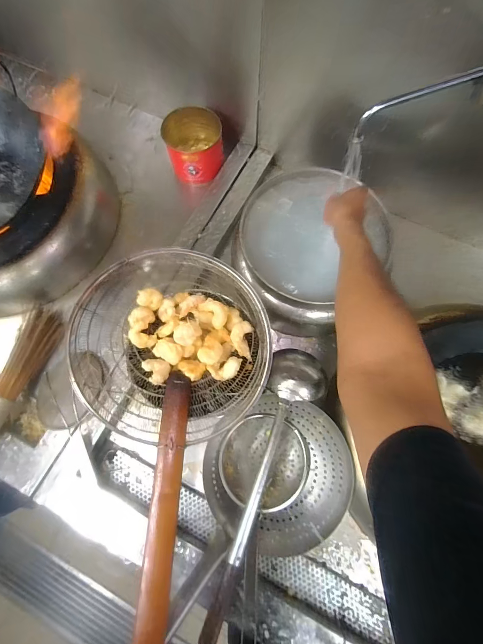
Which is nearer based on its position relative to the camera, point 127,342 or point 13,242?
point 127,342

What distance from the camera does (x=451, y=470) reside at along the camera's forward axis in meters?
0.224

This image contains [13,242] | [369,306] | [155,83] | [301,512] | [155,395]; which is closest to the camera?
[369,306]

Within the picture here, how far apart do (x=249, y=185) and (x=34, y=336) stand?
2.133ft

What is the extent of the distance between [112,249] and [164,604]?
72.0 cm

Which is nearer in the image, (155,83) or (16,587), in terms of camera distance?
(155,83)

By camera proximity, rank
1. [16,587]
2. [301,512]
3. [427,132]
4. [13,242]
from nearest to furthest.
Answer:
[301,512], [13,242], [427,132], [16,587]

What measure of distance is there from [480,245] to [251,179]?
0.611 metres

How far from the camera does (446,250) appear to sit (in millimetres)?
874

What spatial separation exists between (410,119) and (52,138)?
82.1 centimetres

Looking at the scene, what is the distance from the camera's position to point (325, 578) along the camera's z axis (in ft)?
1.987

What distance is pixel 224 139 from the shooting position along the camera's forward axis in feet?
2.843

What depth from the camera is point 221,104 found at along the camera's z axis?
0.901 meters

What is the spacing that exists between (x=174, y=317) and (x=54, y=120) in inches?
19.90

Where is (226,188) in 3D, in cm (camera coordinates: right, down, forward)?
(-4.1, -36.2, 87.2)

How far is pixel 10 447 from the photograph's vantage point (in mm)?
654

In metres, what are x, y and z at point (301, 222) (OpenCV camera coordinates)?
(0.132, -0.217, 0.702)

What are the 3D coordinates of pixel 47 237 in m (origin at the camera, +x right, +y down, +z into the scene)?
(-0.434, -0.188, 0.716)

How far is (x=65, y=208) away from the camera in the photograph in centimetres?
73.7

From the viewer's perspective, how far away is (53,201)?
2.357ft

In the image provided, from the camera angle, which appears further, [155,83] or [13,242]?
[155,83]

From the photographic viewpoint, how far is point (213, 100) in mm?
904

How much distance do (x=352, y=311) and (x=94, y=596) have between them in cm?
152.5
